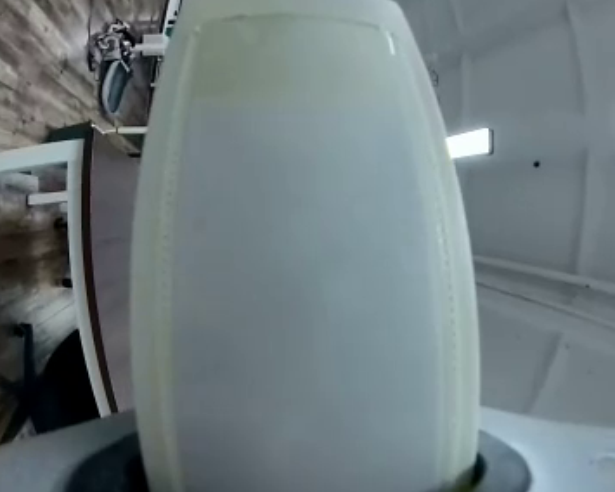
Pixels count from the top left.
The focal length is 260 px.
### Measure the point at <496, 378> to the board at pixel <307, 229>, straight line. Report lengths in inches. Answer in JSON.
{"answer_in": 125.0}

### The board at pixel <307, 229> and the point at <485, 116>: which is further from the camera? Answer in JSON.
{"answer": "point at <485, 116>"}

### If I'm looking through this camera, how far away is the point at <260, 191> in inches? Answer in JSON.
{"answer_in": 2.4}

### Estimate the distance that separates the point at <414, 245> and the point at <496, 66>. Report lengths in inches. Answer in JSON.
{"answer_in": 149.1}

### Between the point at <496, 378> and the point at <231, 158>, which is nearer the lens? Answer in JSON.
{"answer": "point at <231, 158>"}

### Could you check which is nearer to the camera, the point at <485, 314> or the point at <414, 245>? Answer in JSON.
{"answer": "point at <414, 245>"}

